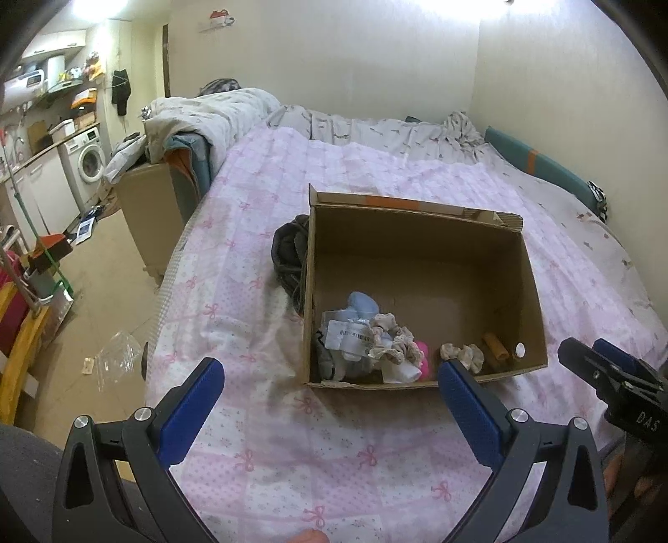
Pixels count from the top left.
How far away does pixel column 495, row 202 sit from the point where this was shot? Roughly is fine. Spell it out.
sixty-six centimetres

how much further back is pixel column 383, row 74 compared to pixel column 248, row 414
Roughly is fine. Spell it out.
ninety-seven centimetres

Distance from camera to pixel column 436, row 285: does it exceed 68 centimetres?
no

